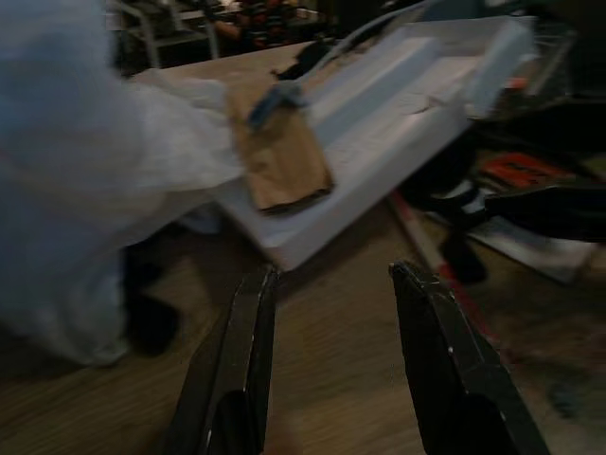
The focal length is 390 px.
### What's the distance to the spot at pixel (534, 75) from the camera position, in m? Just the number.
0.256

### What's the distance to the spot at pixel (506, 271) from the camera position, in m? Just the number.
0.206

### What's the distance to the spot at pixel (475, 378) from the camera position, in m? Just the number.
0.066

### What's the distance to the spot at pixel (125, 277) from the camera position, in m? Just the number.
0.201

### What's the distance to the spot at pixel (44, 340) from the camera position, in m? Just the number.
0.151

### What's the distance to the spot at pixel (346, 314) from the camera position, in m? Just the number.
0.184

